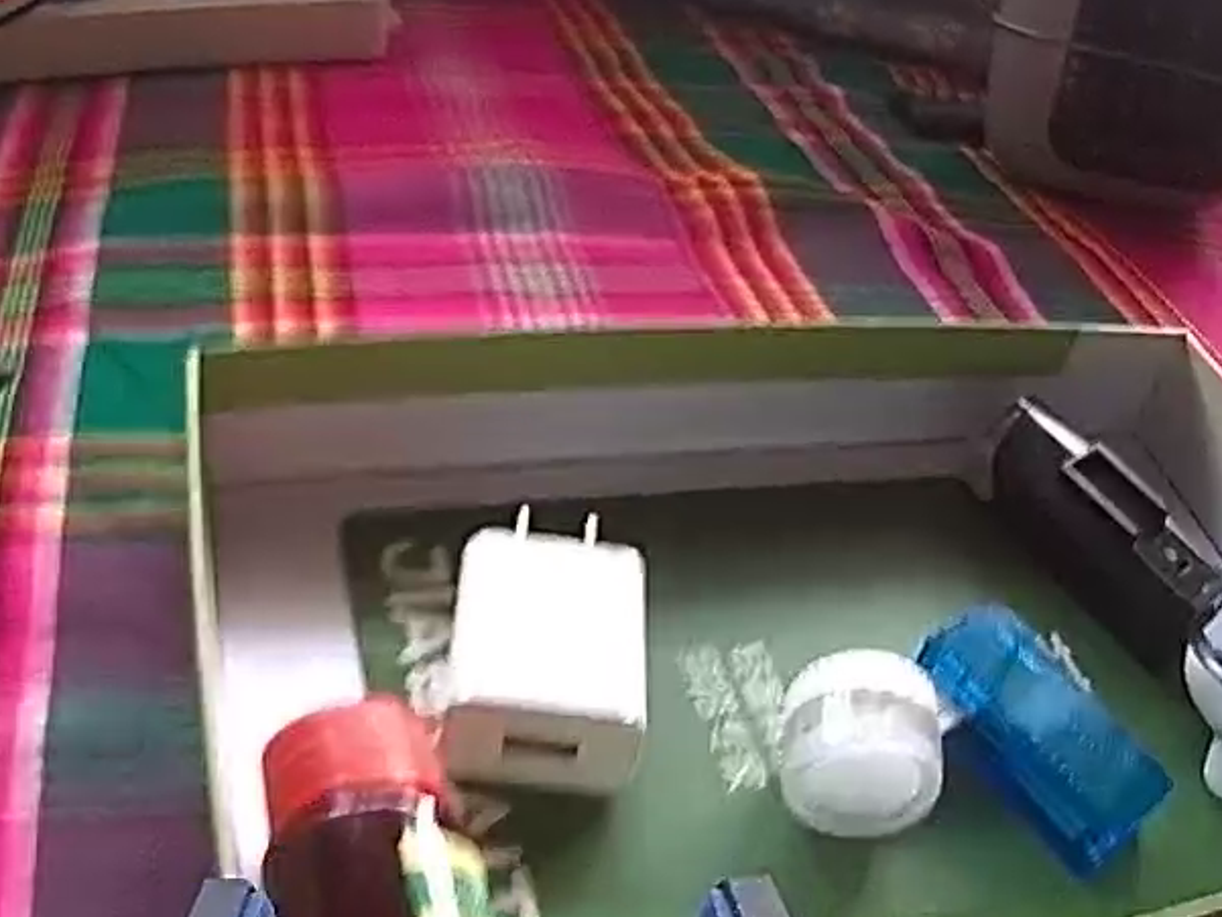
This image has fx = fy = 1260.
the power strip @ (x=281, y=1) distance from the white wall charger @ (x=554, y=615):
293mm
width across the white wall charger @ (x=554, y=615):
32mm
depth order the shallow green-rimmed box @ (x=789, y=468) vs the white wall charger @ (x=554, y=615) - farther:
The shallow green-rimmed box
